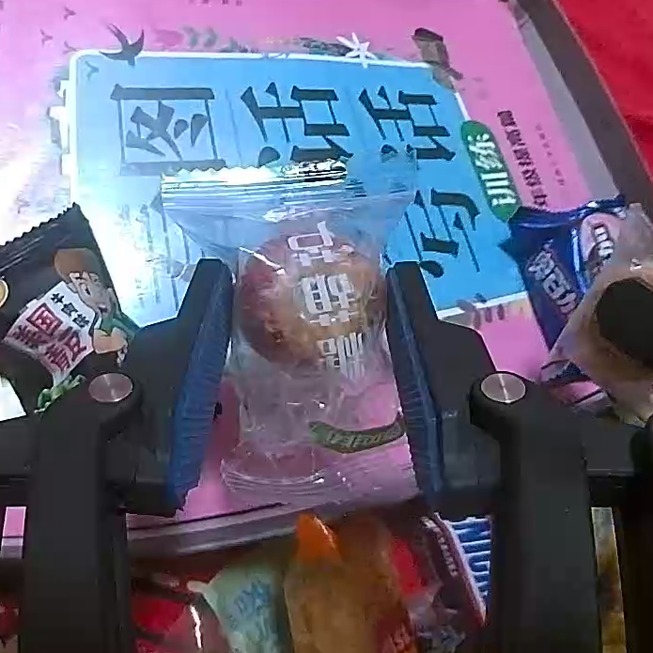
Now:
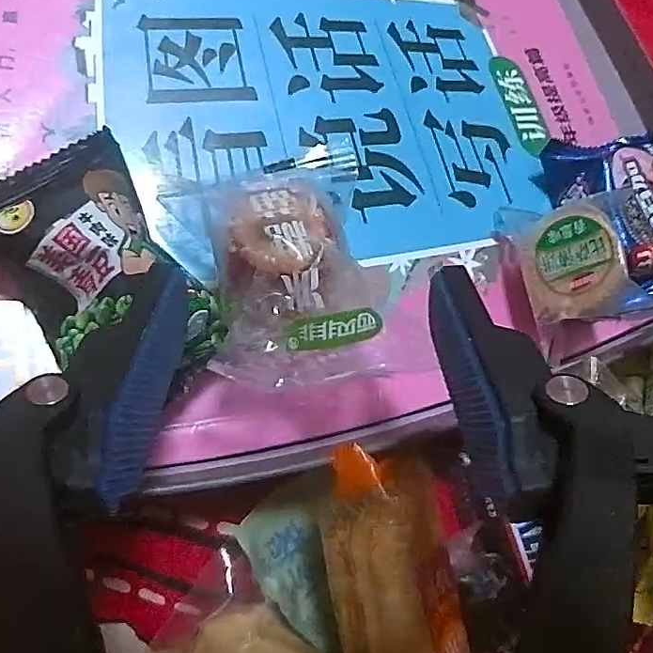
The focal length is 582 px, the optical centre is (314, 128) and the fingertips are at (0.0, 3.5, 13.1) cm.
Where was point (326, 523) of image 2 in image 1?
[289, 584]
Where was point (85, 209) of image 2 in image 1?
[57, 289]
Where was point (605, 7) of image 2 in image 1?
[579, 67]
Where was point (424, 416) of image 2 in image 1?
[383, 489]
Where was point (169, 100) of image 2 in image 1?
[141, 172]
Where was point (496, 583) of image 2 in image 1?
[455, 637]
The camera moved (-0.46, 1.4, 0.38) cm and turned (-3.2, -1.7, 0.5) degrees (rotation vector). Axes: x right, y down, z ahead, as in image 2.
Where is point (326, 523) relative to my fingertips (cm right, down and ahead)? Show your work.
Same point in image 1: (289, 584)
Lens distortion: too large to triangulate
Depth by eye ~ 10.8 cm
Right of the camera ~ 0.3 cm
Down from the camera ~ 8.8 cm
Offset = (right, down, depth) - fingertips = (0.3, 8.8, 10.8) - (0.0, 3.5, 13.1) = (0.3, 5.3, -2.3) cm
Between the fingers? no
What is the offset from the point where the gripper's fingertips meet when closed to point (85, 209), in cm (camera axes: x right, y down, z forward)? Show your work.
Same point in image 1: (57, 289)
Lens distortion: too large to triangulate
Depth by eye ~ 13.2 cm
Right of the camera ~ -5.5 cm
Down from the camera ~ 1.9 cm
Offset = (right, down, depth) - fingertips = (-5.5, 1.9, 13.2) - (0.0, 3.5, 13.1) = (-5.5, -1.6, 0.1) cm
Between the fingers? no
